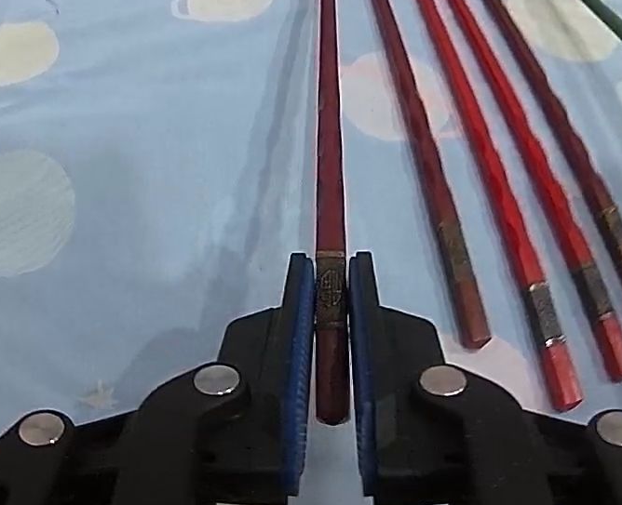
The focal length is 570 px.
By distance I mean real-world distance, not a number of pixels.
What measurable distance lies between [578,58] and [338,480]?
18.7cm

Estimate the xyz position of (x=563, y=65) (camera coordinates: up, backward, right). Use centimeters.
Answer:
(7.3, -20.9, 10.4)

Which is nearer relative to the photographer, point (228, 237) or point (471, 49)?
point (228, 237)

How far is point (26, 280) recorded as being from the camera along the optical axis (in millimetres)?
164

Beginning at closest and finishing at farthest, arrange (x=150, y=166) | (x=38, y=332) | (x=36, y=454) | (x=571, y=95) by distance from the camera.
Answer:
(x=36, y=454)
(x=38, y=332)
(x=150, y=166)
(x=571, y=95)

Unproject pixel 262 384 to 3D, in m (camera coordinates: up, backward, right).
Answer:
(-0.020, -0.085, -0.007)

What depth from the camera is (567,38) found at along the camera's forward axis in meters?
0.215

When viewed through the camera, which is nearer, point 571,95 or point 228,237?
point 228,237

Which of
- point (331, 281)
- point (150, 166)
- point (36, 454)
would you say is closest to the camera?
point (36, 454)

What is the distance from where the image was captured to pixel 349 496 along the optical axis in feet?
0.481

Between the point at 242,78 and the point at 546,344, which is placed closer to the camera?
the point at 546,344

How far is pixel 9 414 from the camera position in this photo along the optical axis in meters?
0.148

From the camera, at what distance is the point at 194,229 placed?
17.4 centimetres

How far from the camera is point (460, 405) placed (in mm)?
75

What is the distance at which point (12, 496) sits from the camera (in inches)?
2.25

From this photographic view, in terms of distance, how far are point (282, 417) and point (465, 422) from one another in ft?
0.081

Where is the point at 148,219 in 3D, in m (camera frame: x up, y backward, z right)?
(0.009, -0.174, -0.051)

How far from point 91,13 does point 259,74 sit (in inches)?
3.07

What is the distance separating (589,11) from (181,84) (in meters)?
0.185

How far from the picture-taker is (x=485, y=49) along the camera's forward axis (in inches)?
8.07

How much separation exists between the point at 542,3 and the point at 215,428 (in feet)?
0.752

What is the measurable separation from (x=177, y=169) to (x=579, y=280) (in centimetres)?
13.5

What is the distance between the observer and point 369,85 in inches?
7.85
